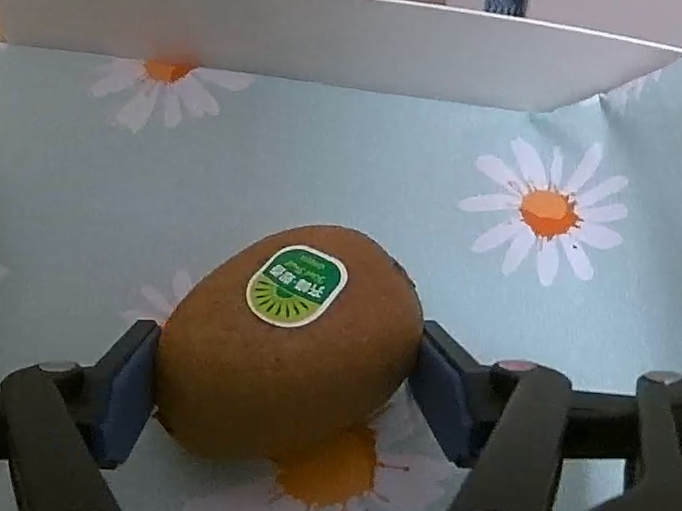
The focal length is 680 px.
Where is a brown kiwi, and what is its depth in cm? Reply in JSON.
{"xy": [244, 387], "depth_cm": 11.8}
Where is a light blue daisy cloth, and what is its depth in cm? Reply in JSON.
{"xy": [597, 240], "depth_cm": 18.7}
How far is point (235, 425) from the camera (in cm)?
12.0
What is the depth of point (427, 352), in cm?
12.3
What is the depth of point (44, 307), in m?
0.188
